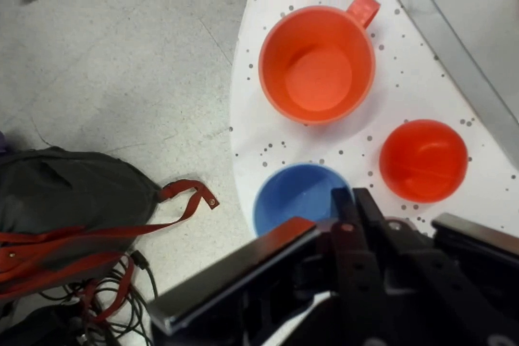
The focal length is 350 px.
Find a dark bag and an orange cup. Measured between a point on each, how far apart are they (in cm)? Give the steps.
Dark bag: pixel (68, 192), depth ≈ 60.5 cm
Orange cup: pixel (319, 72), depth ≈ 20.5 cm
Offset across the image ≈ 41.1 cm
Depth offset = 60.5 - 20.5 = 40.0 cm
Distance = √(offset across the image² + depth offset²) = √(41.1² + 40.0²) = 57.4 cm
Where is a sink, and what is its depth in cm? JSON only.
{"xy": [466, 72], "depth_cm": 19.6}
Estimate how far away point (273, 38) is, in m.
0.181
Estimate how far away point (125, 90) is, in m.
0.808
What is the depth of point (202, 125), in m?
0.798
